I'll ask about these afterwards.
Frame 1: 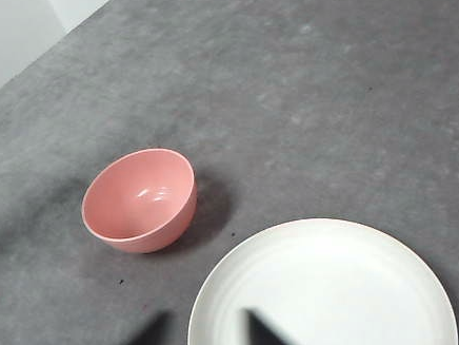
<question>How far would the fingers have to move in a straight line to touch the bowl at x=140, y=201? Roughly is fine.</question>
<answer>roughly 42 cm</answer>
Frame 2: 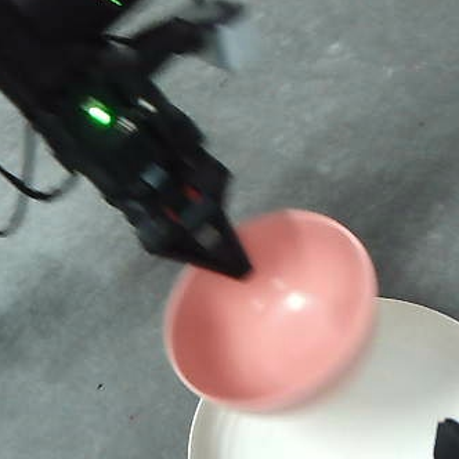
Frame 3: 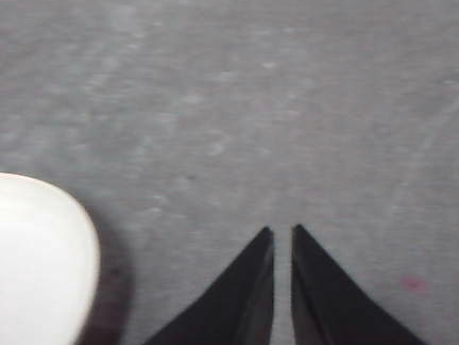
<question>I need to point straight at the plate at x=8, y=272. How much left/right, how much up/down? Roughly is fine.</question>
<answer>You'd go 15 cm to the left and 10 cm down.</answer>
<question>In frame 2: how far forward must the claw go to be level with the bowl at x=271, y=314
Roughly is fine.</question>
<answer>Something like 25 cm.</answer>
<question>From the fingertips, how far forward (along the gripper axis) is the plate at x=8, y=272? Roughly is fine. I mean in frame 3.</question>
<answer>About 11 cm along the axis.</answer>
